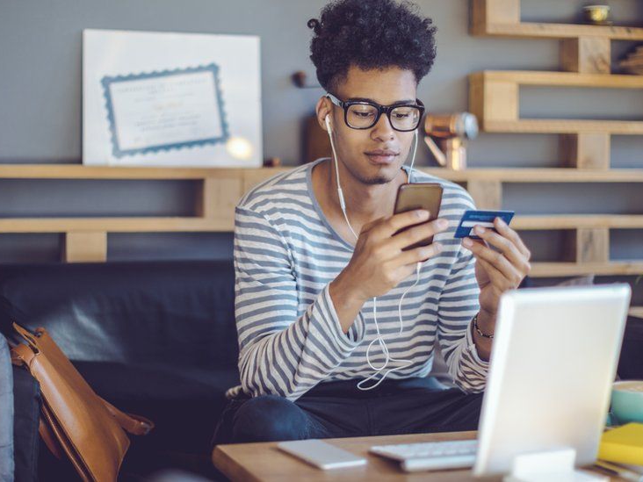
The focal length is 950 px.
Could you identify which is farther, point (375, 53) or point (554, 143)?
point (554, 143)

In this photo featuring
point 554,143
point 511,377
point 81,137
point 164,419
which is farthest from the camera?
point 554,143

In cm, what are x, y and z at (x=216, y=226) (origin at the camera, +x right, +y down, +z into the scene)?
(-32, -5, 293)

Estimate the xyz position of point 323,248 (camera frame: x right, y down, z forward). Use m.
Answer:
(0.00, 0.02, 1.96)

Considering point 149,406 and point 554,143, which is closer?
point 149,406

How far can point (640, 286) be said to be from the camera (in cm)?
352

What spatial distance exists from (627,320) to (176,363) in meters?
1.30

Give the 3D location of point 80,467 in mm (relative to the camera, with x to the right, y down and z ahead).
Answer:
(-484, 455, 1911)

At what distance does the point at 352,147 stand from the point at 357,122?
0.05 metres

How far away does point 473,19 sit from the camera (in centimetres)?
322

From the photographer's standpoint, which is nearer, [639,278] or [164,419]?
[164,419]

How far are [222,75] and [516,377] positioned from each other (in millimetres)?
2133

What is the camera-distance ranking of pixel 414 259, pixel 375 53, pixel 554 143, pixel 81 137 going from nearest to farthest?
pixel 414 259
pixel 375 53
pixel 81 137
pixel 554 143

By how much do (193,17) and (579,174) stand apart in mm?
1419

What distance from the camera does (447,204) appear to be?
2077 mm

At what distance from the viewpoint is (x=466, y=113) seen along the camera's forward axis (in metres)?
3.04

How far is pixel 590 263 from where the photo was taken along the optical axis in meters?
3.30

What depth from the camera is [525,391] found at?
3.47 feet

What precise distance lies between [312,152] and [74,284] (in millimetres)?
886

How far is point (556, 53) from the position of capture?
3.36 m

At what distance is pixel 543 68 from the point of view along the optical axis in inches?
132

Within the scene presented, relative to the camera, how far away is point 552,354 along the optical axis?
107 cm

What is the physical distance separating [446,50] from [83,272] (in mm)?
1459
